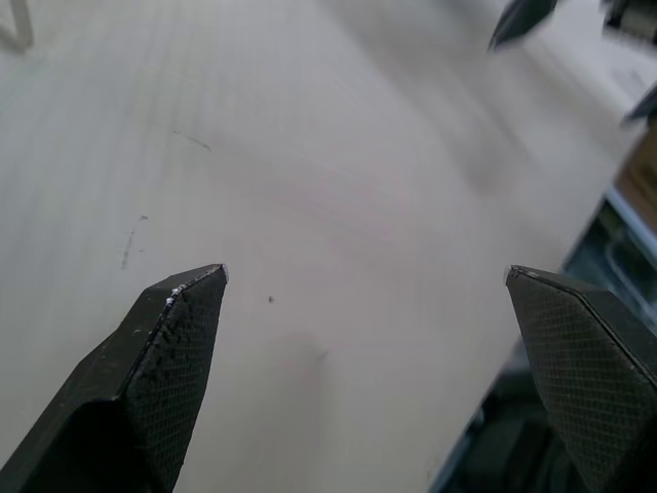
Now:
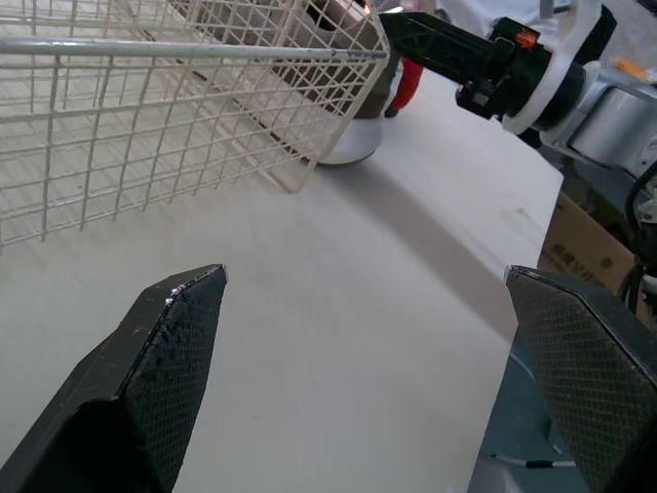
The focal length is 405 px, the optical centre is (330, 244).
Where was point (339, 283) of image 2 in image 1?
[442, 94]
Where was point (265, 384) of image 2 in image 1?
[367, 150]
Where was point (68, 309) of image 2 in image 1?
[187, 36]
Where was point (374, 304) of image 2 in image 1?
[475, 121]
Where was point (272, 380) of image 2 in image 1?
[374, 149]
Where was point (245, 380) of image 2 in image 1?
[349, 142]
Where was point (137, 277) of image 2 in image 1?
[249, 29]
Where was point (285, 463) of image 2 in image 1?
[384, 217]
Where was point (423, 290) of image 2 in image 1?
[526, 126]
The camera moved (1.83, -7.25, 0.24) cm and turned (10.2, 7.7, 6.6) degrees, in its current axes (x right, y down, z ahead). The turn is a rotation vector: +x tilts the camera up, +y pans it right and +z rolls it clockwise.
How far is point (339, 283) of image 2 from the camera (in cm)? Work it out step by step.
In image 1: (442, 94)
Lens distortion: small
Corrected for the turn = (442, 94) rotated by (-10.2, -7.7, -6.6) degrees = (369, 166)
Parallax in y = 166 - 283 = -117 px
Pixels from centre = 166 - 244 = -78 px
Depth = (focal length · move down - pixels from centre · move ahead) / parallax = (405 · (-7.25) - (-78) · 0.24) / (-117) = (-2936.25 - (-18.72)) / (-117) = -2917.53 / (-117) = 24.9 cm
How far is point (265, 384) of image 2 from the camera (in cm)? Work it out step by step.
In image 1: (367, 150)
Lens distortion: small
Corrected for the turn = (367, 150) rotated by (-10.2, -7.7, -6.6) degrees = (306, 223)
Parallax in y = 223 - 384 = -161 px
Pixels from centre = 223 - 244 = -21 px
Depth = (focal length · move down - pixels from centre · move ahead) / parallax = (405 · (-7.25) - (-21) · 0.24) / (-161) = (-2936.25 - (-5.04)) / (-161) = -2931.21 / (-161) = 18.2 cm
